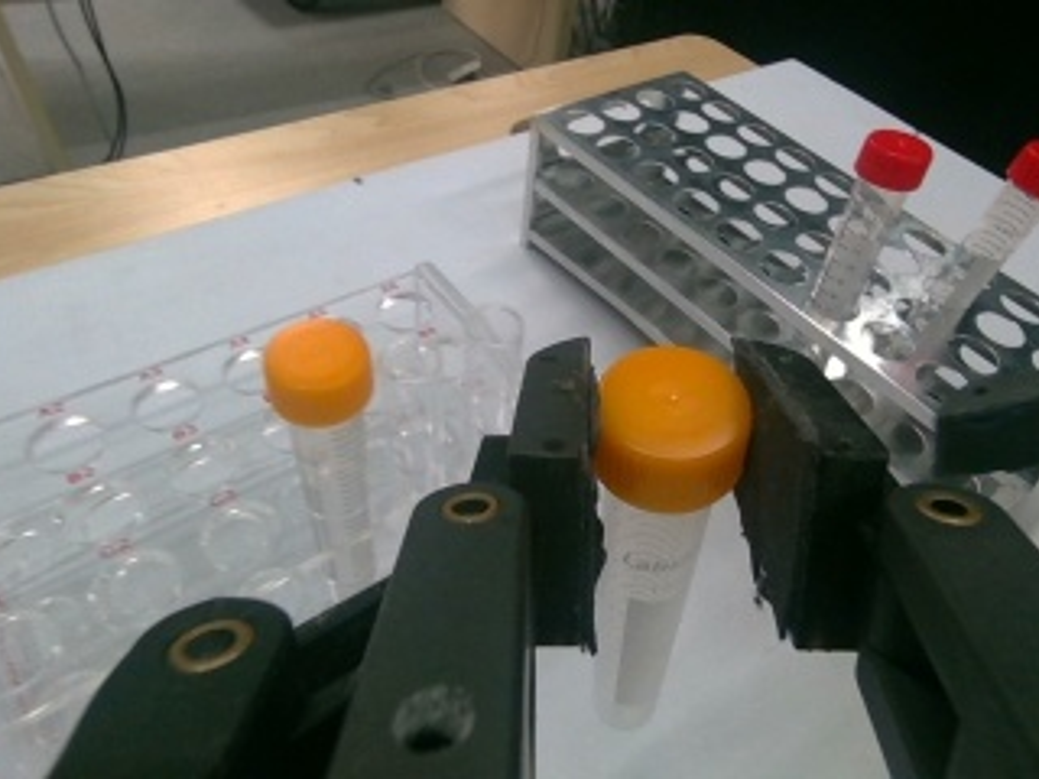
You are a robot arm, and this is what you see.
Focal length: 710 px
Q: Where should a text box go to avoid covering the orange cap at (x=316, y=348), right or left?
A: Right
Q: If the robot shifts sideways to the camera's right, does it go toward or away from the orange cap at (x=316, y=348)?
A: Away from
